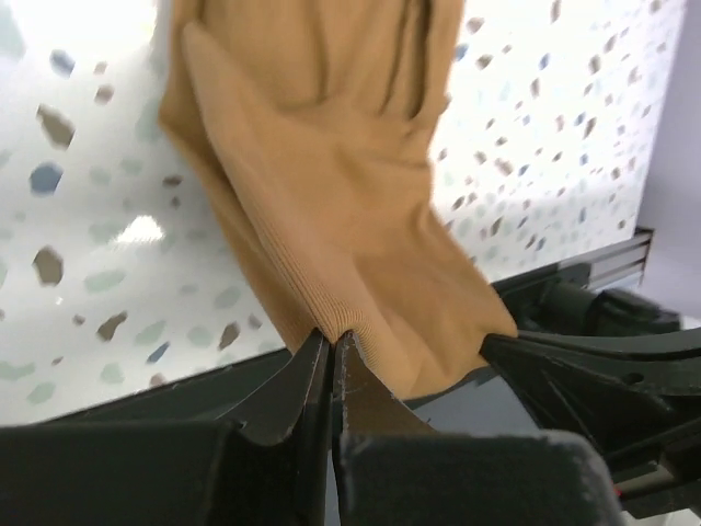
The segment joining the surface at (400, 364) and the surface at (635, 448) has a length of 0.118 meters.
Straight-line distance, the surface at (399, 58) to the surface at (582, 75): 0.264 meters.
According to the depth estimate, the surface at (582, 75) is 0.455 meters from the camera.
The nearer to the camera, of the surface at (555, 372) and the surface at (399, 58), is the surface at (555, 372).
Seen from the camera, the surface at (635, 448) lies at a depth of 0.196 meters.
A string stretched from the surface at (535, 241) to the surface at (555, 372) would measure 0.297 meters.
